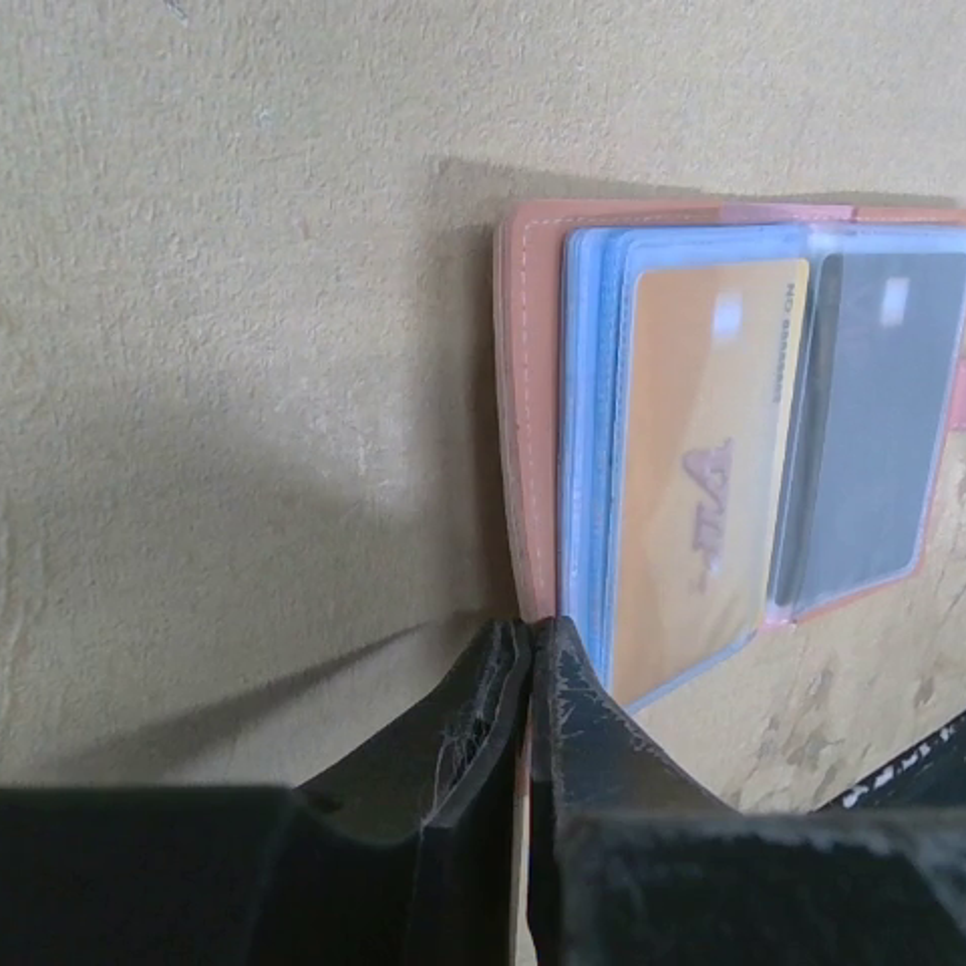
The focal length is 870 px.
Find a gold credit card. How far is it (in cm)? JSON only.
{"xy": [717, 320], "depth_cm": 15.5}
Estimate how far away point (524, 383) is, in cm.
13.8
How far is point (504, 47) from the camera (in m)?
0.132
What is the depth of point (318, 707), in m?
0.146
